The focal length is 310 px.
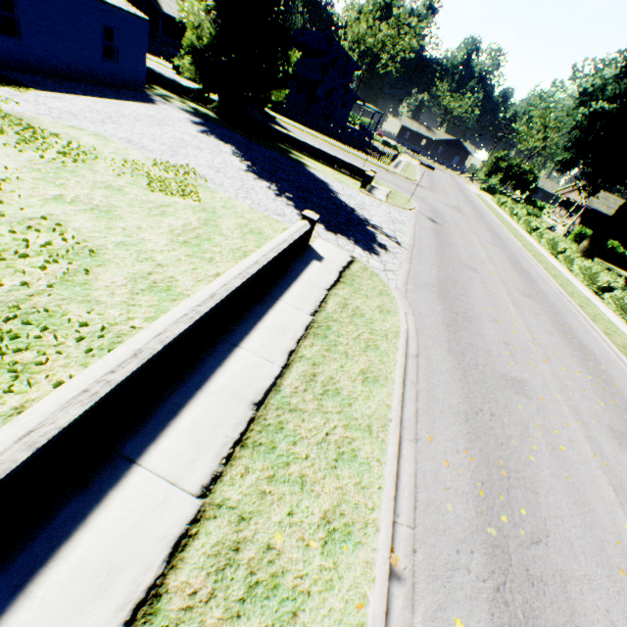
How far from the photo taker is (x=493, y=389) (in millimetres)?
7113

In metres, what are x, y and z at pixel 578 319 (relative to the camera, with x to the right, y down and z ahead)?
(11.95, 0.29, 14.13)

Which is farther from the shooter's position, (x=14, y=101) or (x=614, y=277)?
(x=614, y=277)

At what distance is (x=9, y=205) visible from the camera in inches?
239

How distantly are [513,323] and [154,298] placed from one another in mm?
11022

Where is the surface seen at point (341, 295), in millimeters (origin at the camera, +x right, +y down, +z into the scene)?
(694, -450, 7789)

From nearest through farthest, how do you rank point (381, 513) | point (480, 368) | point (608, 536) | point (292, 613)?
1. point (292, 613)
2. point (381, 513)
3. point (608, 536)
4. point (480, 368)

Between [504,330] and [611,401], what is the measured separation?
10.6 feet

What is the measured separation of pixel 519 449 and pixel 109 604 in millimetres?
6417

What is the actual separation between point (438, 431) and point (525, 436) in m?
2.18

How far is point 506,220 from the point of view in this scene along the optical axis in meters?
33.7

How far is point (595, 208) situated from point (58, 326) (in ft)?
175

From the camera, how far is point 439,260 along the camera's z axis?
44.4 ft

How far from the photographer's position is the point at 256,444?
13.0 feet

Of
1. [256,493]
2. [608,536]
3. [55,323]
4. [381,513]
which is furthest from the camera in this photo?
[608,536]

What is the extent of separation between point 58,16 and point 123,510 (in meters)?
20.9

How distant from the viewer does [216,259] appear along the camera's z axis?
7227 mm

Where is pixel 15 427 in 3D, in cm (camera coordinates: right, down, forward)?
(-243, 93, 256)

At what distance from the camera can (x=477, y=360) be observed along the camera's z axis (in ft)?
26.0

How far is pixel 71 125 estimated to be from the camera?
34.3 feet

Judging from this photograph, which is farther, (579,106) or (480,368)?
(579,106)

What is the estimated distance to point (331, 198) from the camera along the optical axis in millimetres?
15250
